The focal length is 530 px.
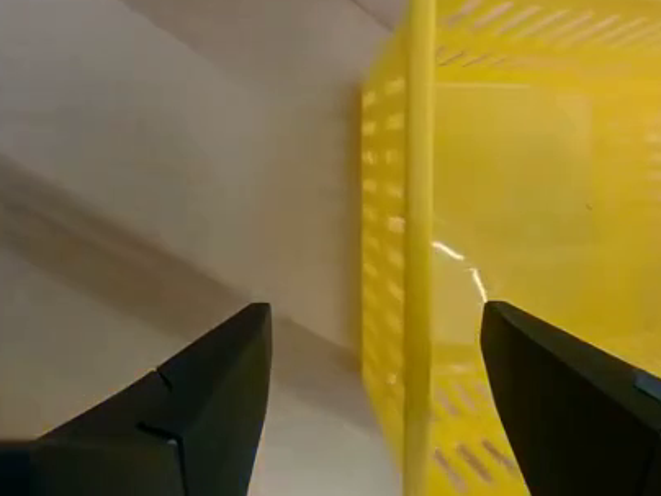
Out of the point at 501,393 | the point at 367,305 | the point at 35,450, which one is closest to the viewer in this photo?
the point at 35,450

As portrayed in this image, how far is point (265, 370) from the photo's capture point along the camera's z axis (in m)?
0.100

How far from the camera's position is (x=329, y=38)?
145 mm

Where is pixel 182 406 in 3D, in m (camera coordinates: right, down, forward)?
(-0.018, 0.020, 0.067)

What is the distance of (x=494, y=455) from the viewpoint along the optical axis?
13.9 centimetres

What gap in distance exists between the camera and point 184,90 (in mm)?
135

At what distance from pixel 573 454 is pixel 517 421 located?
0.055 ft

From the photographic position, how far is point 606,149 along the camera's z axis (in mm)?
175

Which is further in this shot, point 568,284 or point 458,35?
point 568,284

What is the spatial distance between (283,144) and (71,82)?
0.053 meters

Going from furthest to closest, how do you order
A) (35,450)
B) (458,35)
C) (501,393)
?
(458,35)
(501,393)
(35,450)

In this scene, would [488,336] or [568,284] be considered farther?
[568,284]

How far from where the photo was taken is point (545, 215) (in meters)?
0.172

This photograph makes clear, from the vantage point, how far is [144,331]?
0.459ft

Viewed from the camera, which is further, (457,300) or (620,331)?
(620,331)

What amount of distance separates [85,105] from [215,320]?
6.2 centimetres

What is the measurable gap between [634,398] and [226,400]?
53 millimetres

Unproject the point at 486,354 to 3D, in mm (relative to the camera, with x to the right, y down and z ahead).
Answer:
(31, 21, 104)

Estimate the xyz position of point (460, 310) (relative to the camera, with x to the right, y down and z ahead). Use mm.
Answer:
(40, 19, 167)

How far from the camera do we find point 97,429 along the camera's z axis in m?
0.062

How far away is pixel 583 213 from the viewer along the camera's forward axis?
176 mm

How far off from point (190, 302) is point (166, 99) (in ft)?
0.171

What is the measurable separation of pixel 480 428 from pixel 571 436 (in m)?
0.079
